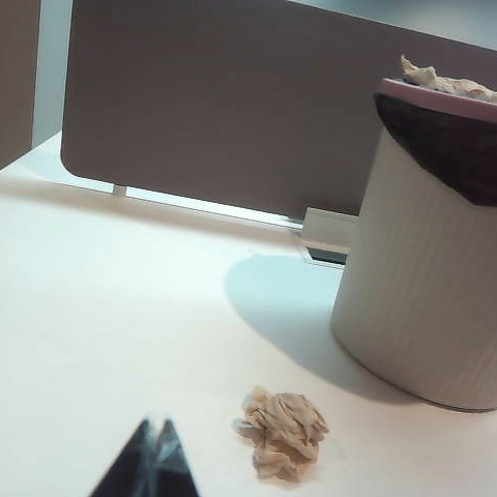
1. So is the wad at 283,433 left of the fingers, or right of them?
right
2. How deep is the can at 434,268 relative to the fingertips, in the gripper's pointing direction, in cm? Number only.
28
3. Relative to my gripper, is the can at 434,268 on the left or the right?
right
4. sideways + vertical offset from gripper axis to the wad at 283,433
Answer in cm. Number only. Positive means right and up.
6, -19
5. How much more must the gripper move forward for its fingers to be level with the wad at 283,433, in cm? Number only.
16
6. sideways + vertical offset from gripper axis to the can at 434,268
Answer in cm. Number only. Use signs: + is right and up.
20, -13
